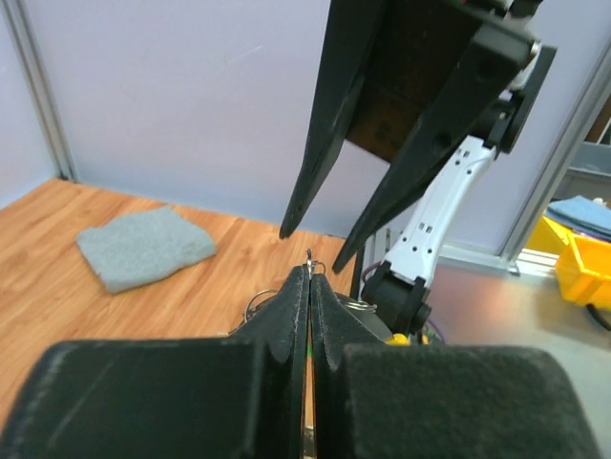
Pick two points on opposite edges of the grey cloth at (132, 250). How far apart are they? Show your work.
Actual size ≈ 19.0 cm
Edge pixels: (91, 266), (197, 227)
Size in the image = √((197 − 91)² + (266 − 227)²) = 113 px
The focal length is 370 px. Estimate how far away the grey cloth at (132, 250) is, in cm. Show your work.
Depth = focal length × actual size ÷ size in the image = 370 × 19.0 ÷ 113 = 62.2 cm
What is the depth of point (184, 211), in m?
0.789
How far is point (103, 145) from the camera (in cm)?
83.2
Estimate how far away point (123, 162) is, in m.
0.846
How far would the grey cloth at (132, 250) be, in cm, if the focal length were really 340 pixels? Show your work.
Depth = focal length × actual size ÷ size in the image = 340 × 19.0 ÷ 113 = 57.2 cm
